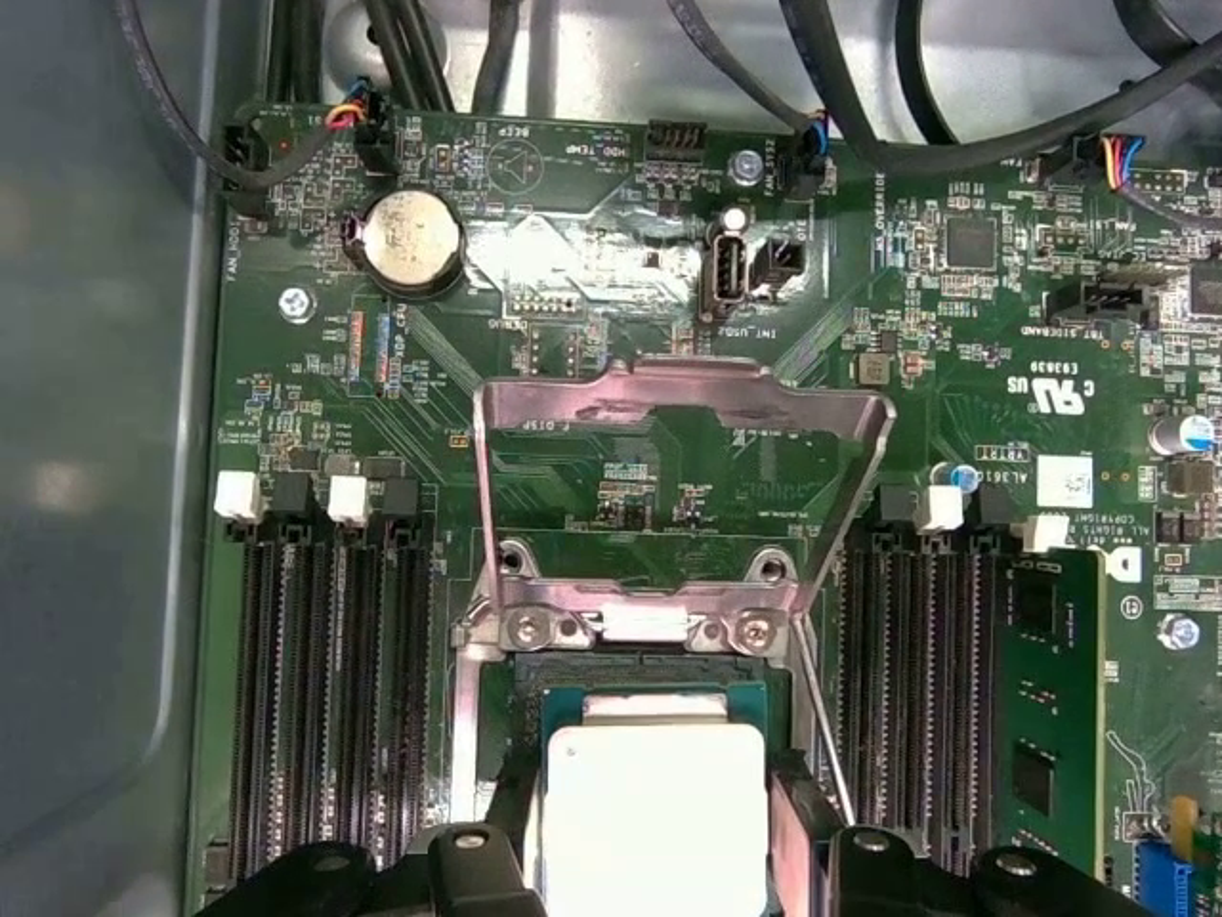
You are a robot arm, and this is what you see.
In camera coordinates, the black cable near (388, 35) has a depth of 0.172 m.
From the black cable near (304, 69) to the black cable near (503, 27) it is 0.048 m.
